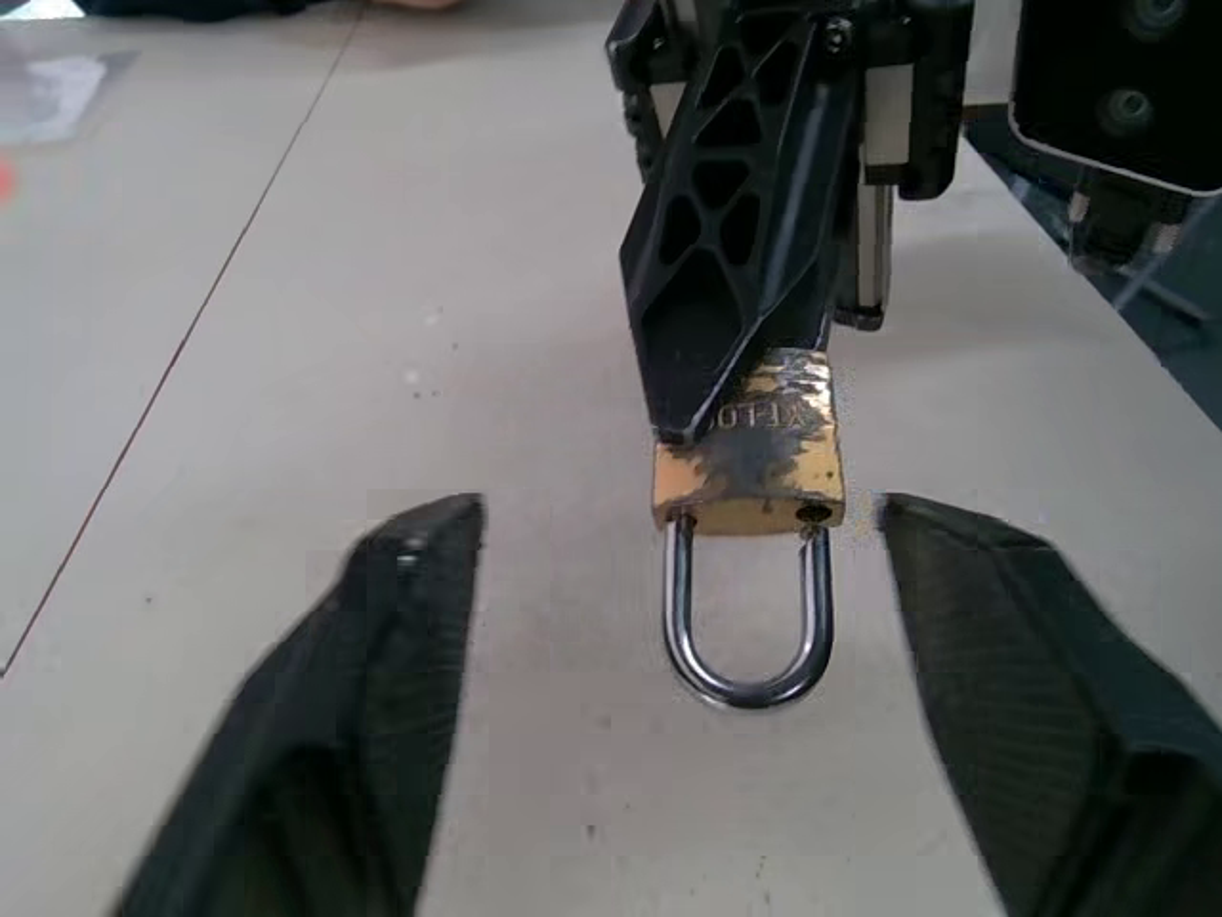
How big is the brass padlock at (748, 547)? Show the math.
Physical size ≈ 4.2 cm
Opposite edges: (748, 375), (748, 707)
Size in pixels = 707 − 375 = 332 px
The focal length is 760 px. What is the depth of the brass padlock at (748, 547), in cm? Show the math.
Depth = focal length × physical size / size in pixels = 760 × 4.2 / 332 = 9.6 cm
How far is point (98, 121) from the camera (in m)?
0.462
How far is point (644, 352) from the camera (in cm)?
10.1
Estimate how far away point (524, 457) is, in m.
0.254
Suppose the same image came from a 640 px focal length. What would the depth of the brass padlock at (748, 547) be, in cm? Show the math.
Depth = focal length × physical size / size in pixels = 640 × 4.2 / 332 = 8.1 cm
